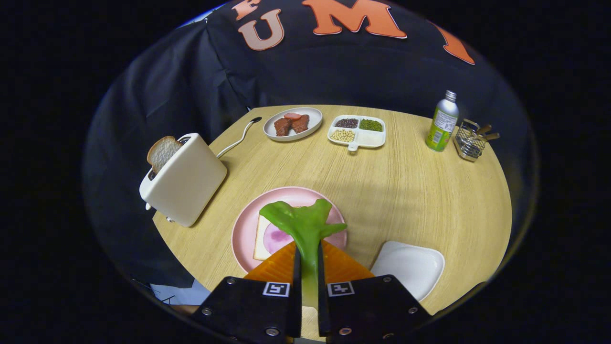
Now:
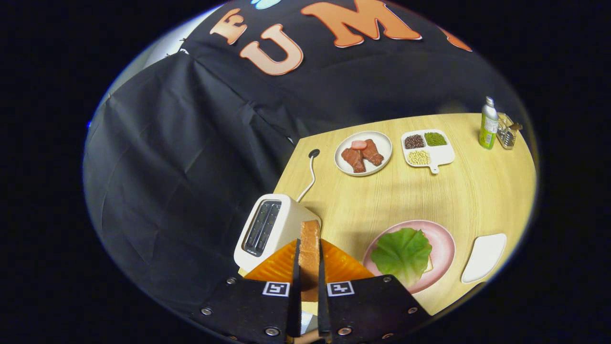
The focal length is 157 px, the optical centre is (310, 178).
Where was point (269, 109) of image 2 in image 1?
[241, 78]
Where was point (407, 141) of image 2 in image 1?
[341, 121]
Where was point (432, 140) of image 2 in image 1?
[366, 125]
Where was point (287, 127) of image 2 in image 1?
[249, 98]
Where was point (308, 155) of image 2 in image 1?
[251, 120]
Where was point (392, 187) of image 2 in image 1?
[302, 155]
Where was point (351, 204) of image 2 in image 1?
[258, 164]
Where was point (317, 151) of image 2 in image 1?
[259, 118]
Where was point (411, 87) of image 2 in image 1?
[373, 79]
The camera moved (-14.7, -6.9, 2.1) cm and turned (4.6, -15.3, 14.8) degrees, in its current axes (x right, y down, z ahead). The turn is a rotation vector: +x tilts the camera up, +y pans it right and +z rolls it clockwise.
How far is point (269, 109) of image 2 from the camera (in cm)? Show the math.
Match in image 1: (241, 78)
Lens distortion: too large to triangulate
Estimated depth ≈ 89.8 cm
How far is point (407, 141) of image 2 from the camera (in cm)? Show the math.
Match in image 1: (341, 121)
Lens distortion: too large to triangulate
Estimated depth ≈ 42.3 cm
